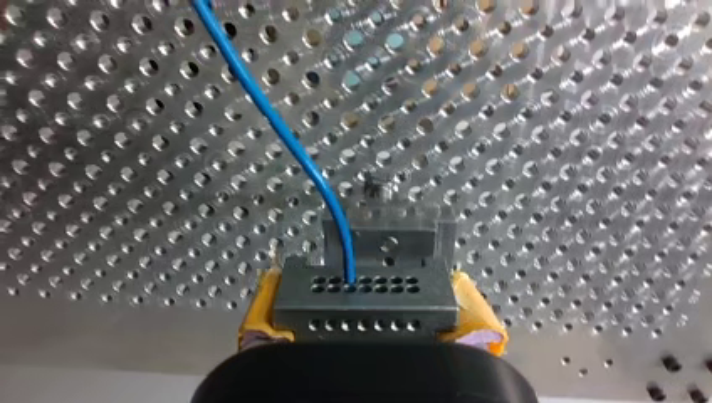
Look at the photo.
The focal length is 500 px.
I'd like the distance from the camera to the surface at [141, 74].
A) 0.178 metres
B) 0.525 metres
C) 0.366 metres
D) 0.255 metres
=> D
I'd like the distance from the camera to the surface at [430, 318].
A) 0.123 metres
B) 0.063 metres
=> A
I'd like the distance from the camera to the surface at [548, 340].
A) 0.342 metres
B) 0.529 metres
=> A
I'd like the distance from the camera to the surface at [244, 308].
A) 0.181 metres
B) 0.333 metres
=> B
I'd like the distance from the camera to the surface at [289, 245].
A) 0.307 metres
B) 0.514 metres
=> A
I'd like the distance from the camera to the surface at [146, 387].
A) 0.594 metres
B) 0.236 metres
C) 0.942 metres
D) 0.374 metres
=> D
